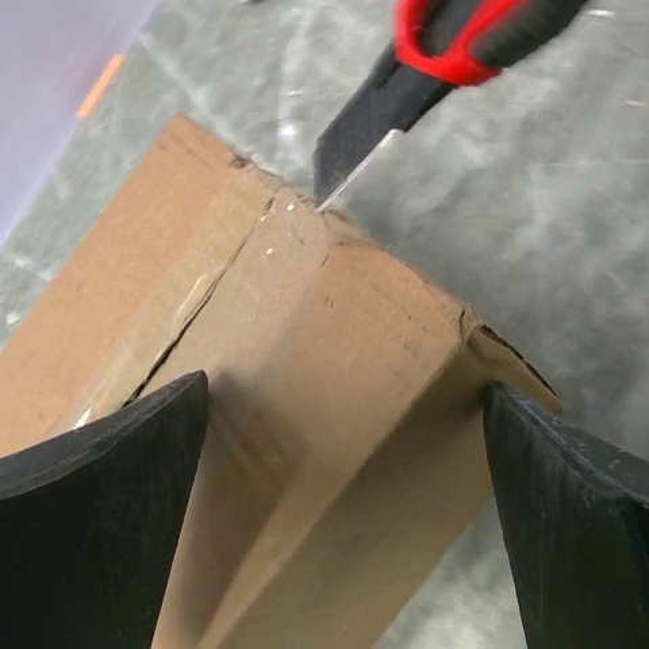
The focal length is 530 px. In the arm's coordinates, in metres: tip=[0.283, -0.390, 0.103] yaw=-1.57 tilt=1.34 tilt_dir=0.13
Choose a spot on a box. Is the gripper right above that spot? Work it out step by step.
Box: pixel (342, 476)
Going straight down, the gripper lands at: (344, 390)
Offset right in the picture ≈ 0.010 m
Offset up in the picture ≈ -0.027 m
Picture right, in the arm's axes = (cos(yaw), sin(yaw)) = (cos(-1.57), sin(-1.57)) = (0.001, -1.000)
Picture up, in the arm's axes = (-sin(yaw), cos(yaw)) = (1.000, 0.001)
Move = offset right × picture right + offset up × picture up = 0.010 × (0.001, -1.000) + (-0.027) × (1.000, 0.001) = (-0.027, -0.010) m
New position = tip + move = (0.283, -0.390) + (-0.027, -0.010) = (0.256, -0.400) m
Distance to move = √((-0.027)² + (-0.010)²) = 0.029 m
Lined up (within 0.02 m)? 0.029 ≥ 0.02, so no
